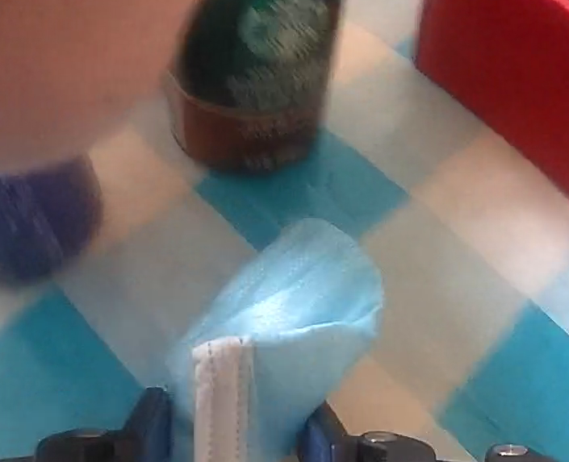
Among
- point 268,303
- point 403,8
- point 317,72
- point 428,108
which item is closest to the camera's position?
point 268,303

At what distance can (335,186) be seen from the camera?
0.685 ft

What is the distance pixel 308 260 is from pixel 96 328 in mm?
75

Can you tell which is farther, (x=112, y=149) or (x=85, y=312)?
(x=112, y=149)

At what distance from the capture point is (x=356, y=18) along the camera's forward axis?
25.9 cm

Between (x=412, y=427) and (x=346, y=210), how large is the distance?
76 millimetres

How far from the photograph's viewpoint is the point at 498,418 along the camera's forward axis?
16.9 cm

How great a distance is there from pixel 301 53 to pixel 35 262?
10.0cm

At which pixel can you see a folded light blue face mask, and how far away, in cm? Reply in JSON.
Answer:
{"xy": [274, 321], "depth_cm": 12.9}

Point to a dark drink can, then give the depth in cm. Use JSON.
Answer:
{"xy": [265, 31], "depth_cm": 14.6}

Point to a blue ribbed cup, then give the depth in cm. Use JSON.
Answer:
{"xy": [1, 216], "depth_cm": 14.6}

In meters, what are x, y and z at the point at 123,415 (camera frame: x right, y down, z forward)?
(-0.045, 0.053, 0.162)

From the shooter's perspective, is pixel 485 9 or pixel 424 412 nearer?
pixel 424 412

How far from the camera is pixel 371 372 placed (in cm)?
17.4

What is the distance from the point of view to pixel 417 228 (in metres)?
0.20

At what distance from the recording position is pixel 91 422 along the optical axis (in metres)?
0.16

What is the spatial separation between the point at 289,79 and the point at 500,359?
0.11 metres

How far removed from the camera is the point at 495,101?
0.22m

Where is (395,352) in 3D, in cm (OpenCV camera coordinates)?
(3.4, 3.6, 17.8)

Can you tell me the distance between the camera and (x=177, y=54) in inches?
6.74
